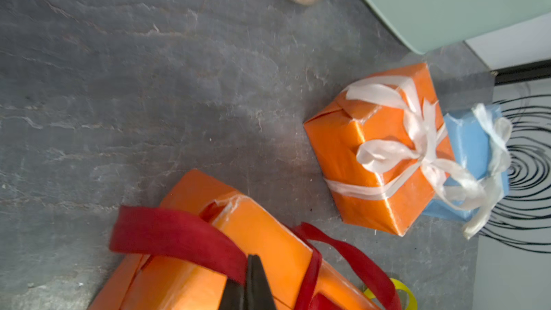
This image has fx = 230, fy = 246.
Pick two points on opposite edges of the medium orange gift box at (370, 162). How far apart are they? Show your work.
Real span ~ 14.1 cm
Opposite edges: (327, 181), (444, 130)
Span in pixels = sqrt((444 - 327)**2 + (181 - 130)**2) = 128 px
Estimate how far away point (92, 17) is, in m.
0.187
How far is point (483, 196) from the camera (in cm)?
25.9
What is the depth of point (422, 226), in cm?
38.7
